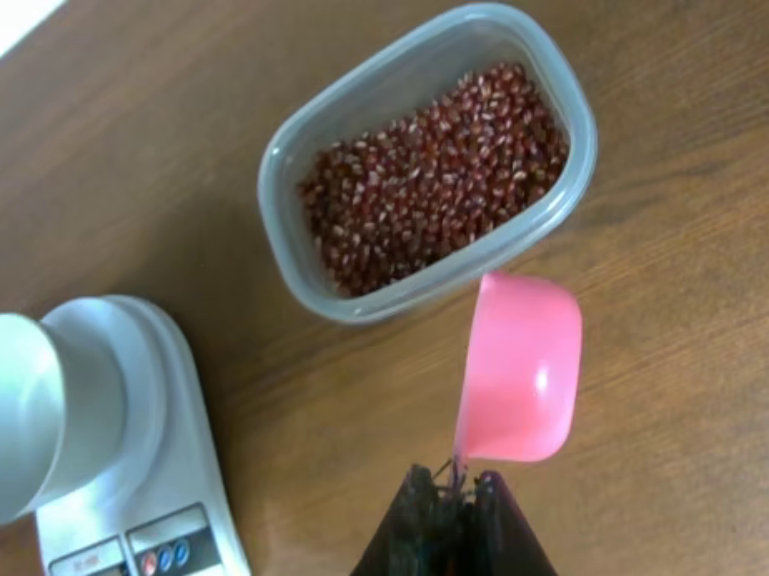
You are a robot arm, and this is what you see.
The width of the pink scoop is 2 cm.
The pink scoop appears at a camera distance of 10 cm.
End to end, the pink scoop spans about 4 cm.
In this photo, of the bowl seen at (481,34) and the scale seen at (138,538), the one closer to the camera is the bowl.
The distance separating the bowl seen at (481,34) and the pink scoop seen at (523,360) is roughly 20 cm.
